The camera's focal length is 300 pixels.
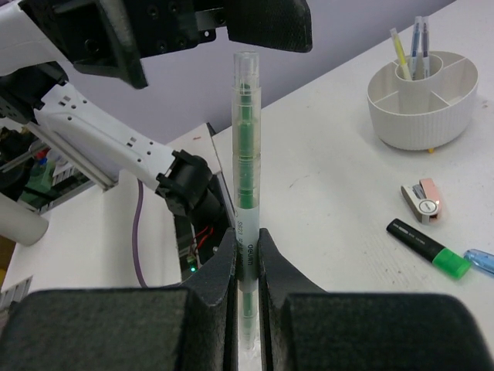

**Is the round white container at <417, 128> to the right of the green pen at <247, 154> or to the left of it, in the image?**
right

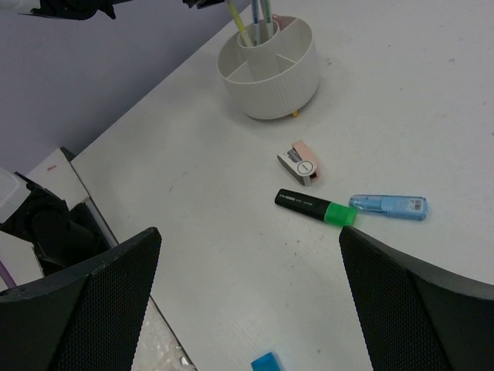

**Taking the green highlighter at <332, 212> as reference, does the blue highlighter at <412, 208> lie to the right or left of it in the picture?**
right

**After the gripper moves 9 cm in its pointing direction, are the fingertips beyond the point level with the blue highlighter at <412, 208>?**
no

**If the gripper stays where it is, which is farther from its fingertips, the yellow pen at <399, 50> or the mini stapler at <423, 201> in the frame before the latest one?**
yellow pen

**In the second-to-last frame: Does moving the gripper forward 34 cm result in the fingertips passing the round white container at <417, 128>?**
yes

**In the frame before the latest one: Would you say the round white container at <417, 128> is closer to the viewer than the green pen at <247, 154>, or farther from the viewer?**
farther

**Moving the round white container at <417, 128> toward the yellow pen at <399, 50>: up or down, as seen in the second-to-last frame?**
up

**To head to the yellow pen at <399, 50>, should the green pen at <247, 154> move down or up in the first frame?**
up

